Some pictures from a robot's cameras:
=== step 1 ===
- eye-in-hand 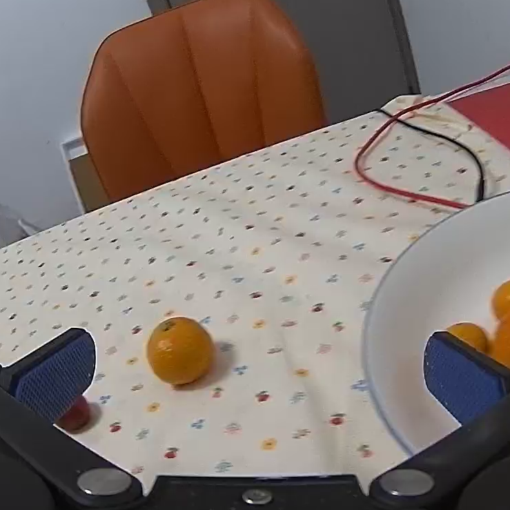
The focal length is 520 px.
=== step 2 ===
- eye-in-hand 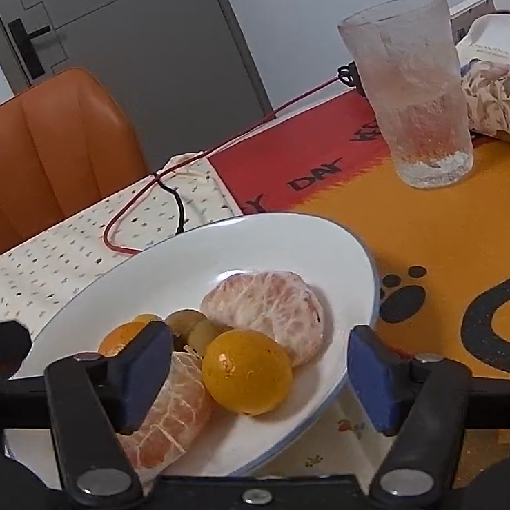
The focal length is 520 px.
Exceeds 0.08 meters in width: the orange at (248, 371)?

no

